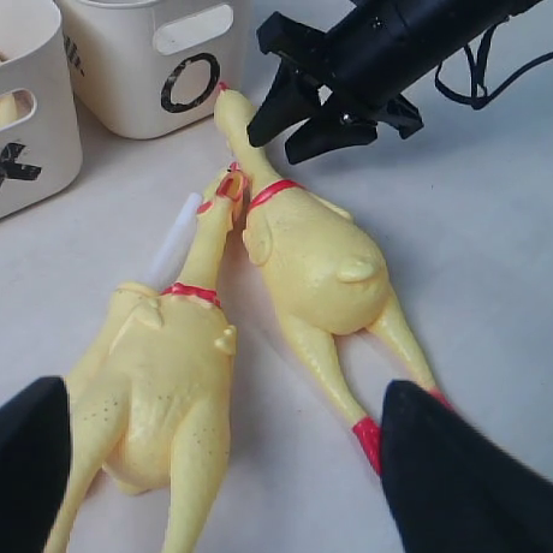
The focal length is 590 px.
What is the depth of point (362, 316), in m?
0.408
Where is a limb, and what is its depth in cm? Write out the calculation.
Pixel: (201, 441)
Edge pixels: (170, 483), (218, 490)
Size in the image = sqrt((218 - 170)**2 + (490 - 483)**2) = 49 px
Physical size ~ 2.5 cm
Distance = focal length * physical size / size in the image = 590 * 2.5 / 49 = 30.1 cm
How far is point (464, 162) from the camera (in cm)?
56.0
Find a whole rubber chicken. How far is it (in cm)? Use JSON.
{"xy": [149, 385], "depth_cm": 33.2}
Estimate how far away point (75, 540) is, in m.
0.356
